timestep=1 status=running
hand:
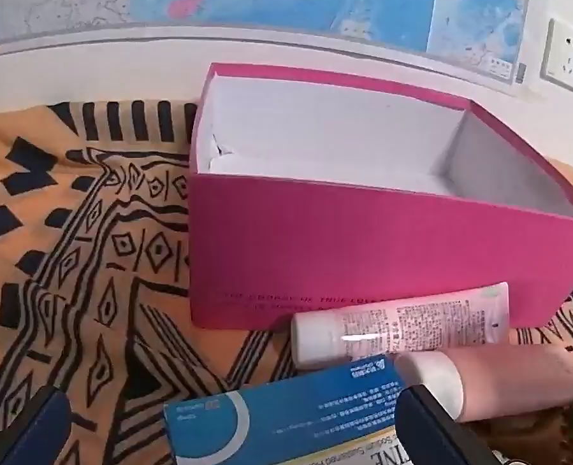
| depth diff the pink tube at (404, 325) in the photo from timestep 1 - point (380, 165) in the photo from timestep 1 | -23.3 cm |
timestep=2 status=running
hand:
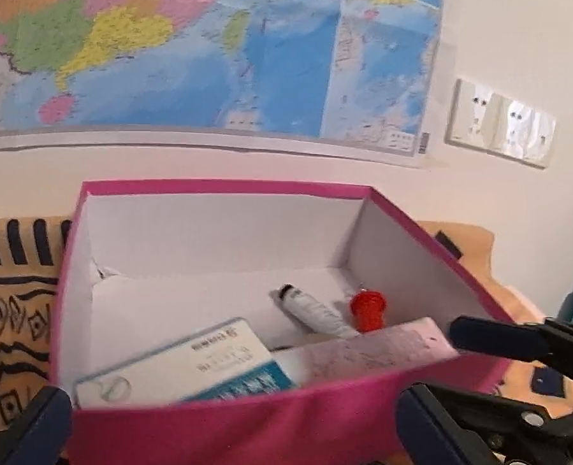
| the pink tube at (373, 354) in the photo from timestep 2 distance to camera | 26.6 cm |
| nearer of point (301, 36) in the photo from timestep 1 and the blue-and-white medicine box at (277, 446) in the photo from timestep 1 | The blue-and-white medicine box at (277, 446) in the photo from timestep 1 |
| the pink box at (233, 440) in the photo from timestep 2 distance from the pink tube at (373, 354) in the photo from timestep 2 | 13.4 cm |
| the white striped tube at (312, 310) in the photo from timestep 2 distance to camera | 34.6 cm |
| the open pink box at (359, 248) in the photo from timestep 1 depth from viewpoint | 20.3 cm |
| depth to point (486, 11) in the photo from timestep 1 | 38.1 cm |
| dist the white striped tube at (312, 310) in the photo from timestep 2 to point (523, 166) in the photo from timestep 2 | 44.9 cm |
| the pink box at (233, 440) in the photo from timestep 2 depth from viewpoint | 16.4 cm |
